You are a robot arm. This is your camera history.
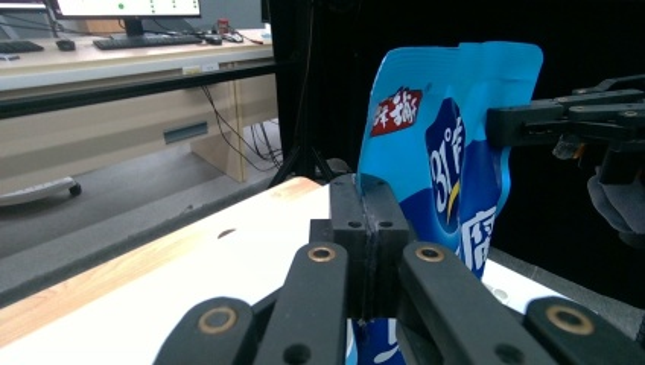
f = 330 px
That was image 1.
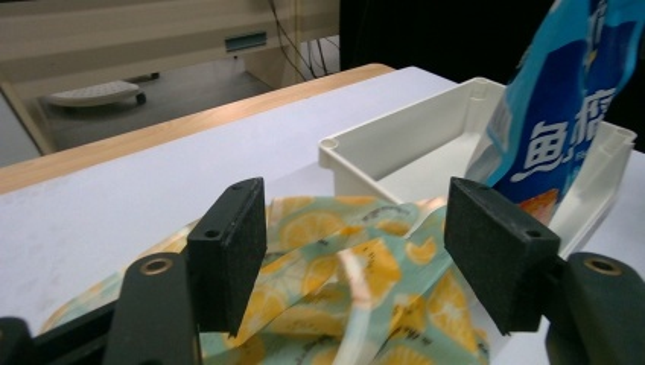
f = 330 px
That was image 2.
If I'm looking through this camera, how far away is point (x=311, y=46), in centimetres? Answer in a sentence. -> The picture puts point (x=311, y=46) at a depth of 195 cm.
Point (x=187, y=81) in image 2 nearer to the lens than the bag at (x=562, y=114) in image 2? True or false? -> False.
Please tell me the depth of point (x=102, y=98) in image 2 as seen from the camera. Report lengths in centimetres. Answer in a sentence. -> The range from the camera to point (x=102, y=98) in image 2 is 163 cm.
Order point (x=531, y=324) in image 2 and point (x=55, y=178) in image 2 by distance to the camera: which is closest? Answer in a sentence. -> Comparing point (x=531, y=324) in image 2 and point (x=55, y=178) in image 2, the smaller distance from the camera belongs to point (x=531, y=324) in image 2.
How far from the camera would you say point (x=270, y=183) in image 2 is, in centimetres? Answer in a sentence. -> Relative to the camera, point (x=270, y=183) in image 2 sits at a depth of 39 cm.
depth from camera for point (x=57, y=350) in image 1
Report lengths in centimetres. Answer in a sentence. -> Measured from the camera, point (x=57, y=350) in image 1 is 38 cm away.
